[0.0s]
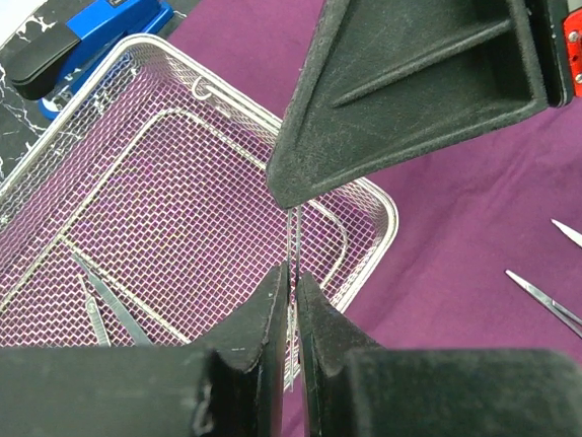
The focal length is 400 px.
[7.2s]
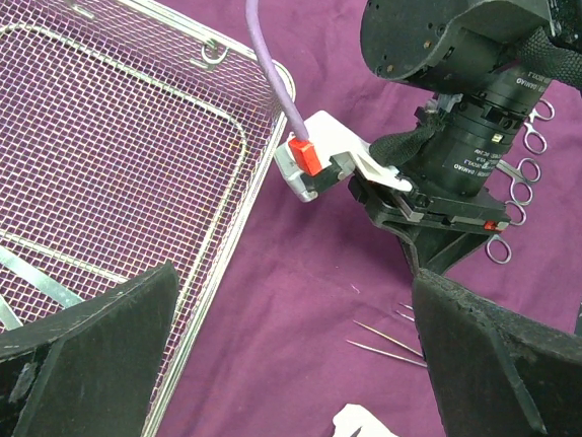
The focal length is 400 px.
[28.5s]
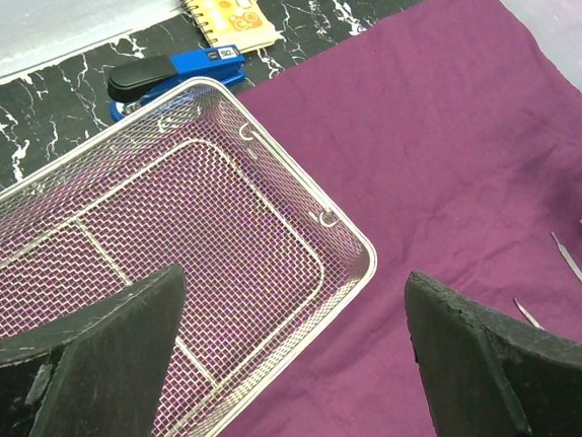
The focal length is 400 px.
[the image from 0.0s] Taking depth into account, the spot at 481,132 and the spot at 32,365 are 4.4 in apart.
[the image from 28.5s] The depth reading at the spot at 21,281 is 13.7 in.
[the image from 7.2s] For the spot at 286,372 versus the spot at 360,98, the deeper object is the spot at 360,98.
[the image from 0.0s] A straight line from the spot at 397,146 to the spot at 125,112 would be 11.7 in long.
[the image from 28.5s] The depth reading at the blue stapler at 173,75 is 15.4 in.
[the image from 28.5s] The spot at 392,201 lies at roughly 17.9 in from the camera.
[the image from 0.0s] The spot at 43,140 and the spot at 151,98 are 4.0 in apart.
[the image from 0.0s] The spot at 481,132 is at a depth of 4.2 in.
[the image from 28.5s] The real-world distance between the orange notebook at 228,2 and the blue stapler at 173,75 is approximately 6.1 in.
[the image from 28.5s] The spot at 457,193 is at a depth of 18.8 in.
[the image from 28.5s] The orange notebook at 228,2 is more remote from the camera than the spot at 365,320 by 3.1 in.
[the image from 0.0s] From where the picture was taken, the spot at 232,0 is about 14.8 in away.
